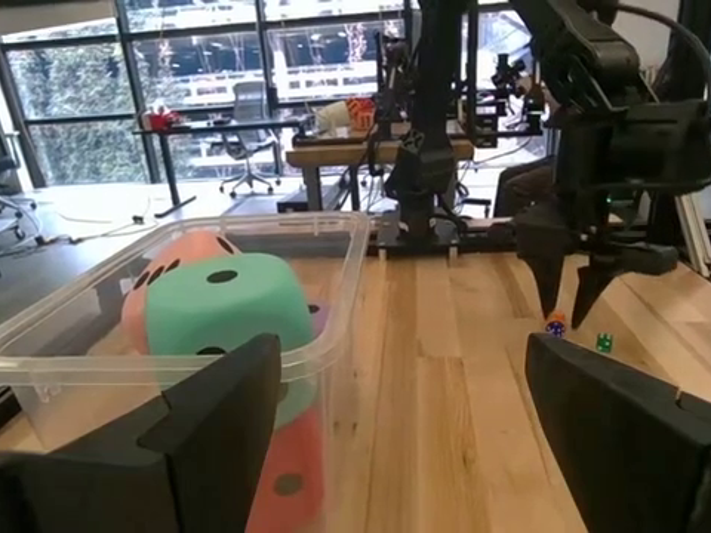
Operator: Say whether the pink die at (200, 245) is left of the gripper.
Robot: Yes.
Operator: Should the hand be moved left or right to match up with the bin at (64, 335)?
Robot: I'm going with left.
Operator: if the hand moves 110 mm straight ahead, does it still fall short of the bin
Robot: Yes.
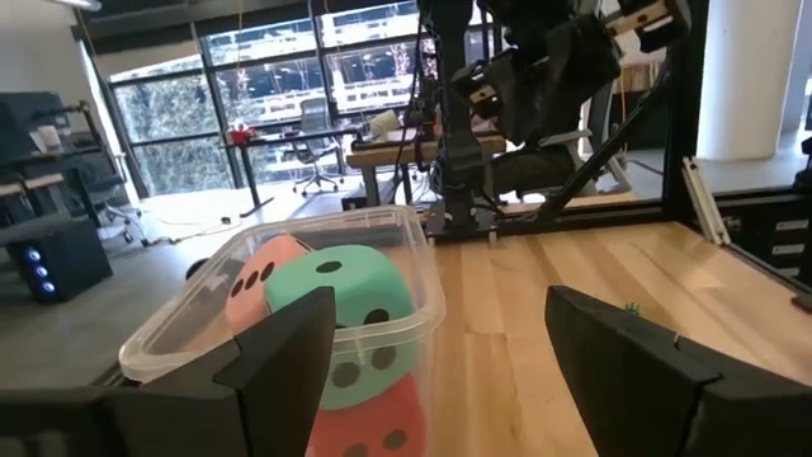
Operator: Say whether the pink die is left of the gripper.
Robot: Yes.
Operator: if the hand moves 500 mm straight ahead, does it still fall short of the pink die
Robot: No.
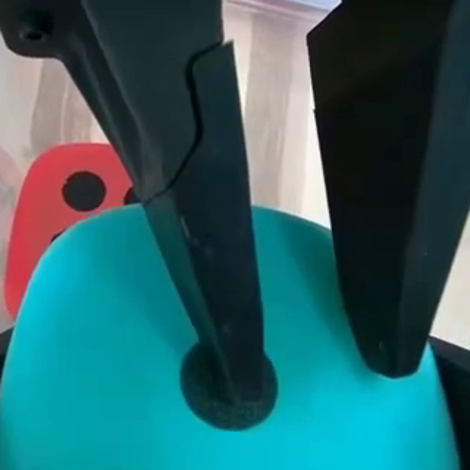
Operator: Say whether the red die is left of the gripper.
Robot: Yes.
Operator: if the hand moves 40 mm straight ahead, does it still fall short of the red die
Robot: Yes.
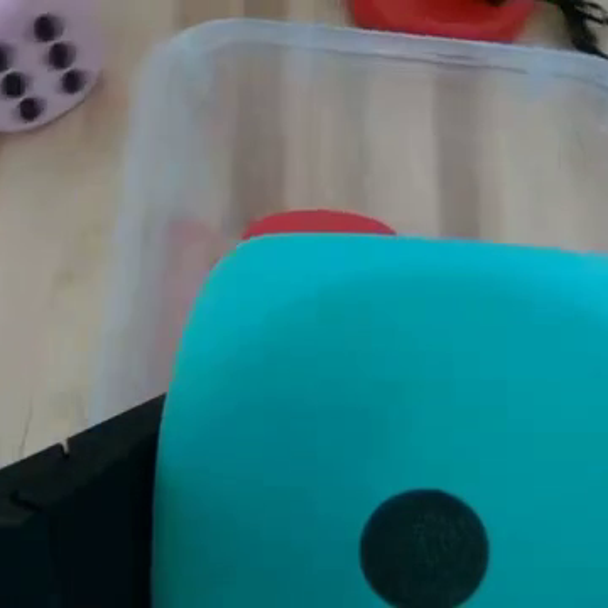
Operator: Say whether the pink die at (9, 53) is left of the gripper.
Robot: Yes.
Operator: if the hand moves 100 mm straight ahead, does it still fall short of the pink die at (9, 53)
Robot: Yes.
